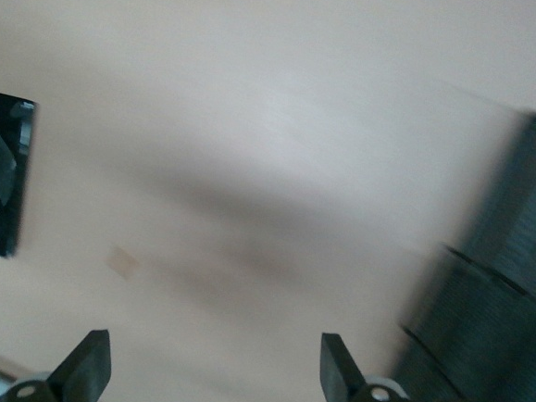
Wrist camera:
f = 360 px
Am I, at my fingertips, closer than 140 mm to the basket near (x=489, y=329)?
no

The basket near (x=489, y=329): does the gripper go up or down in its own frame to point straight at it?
down

